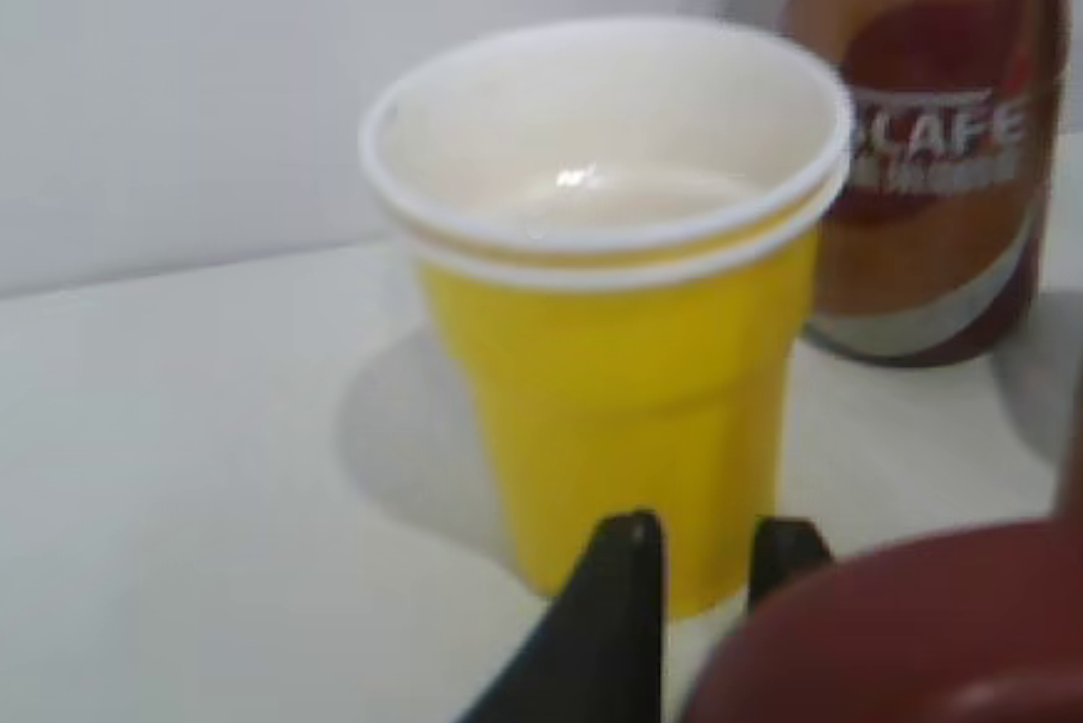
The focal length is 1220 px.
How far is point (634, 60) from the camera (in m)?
0.21
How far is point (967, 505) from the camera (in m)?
0.22
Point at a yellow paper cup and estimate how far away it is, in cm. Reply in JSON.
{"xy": [614, 294], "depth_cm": 15.6}
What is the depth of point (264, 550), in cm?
22.1
